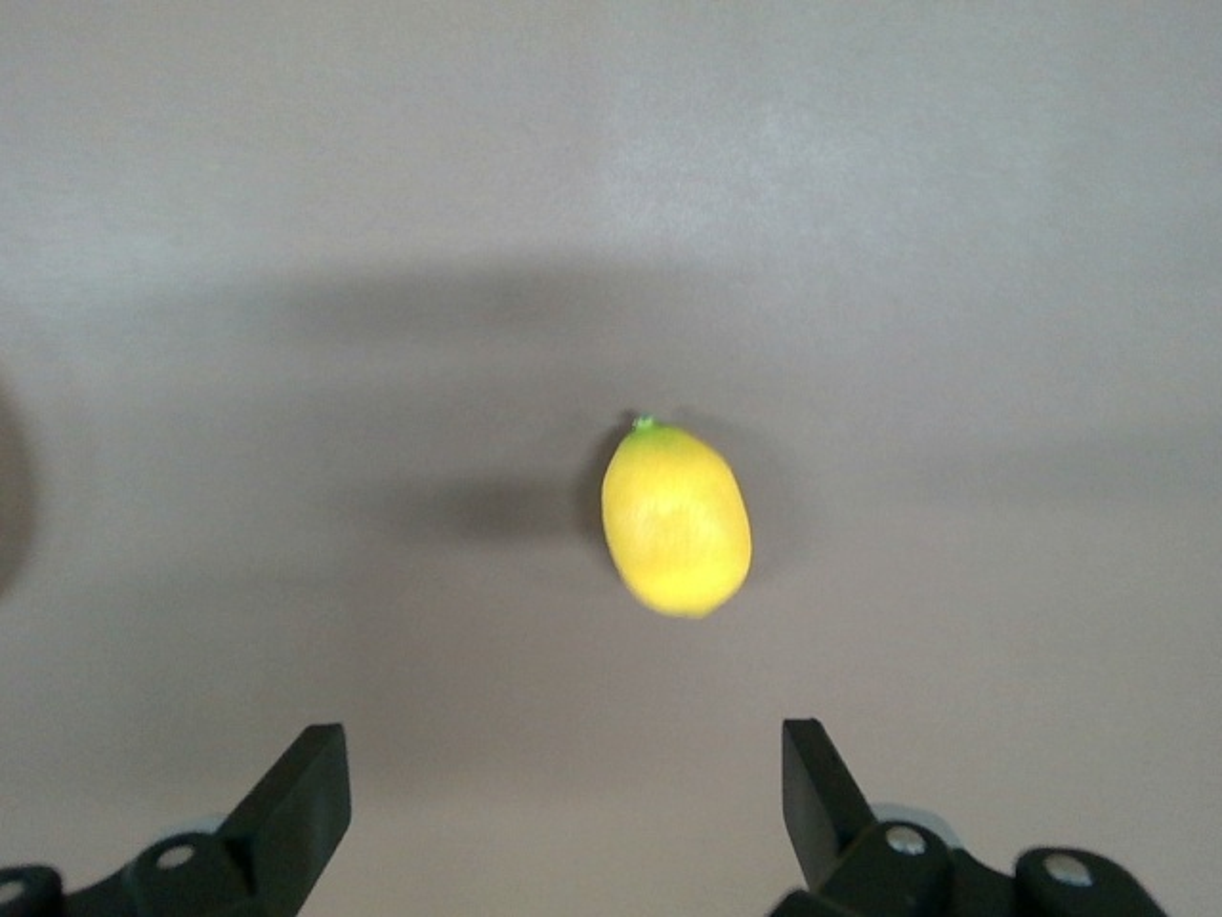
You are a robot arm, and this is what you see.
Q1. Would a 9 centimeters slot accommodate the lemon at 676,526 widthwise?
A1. yes

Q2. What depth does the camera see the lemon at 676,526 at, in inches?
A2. approximately 11.6 inches

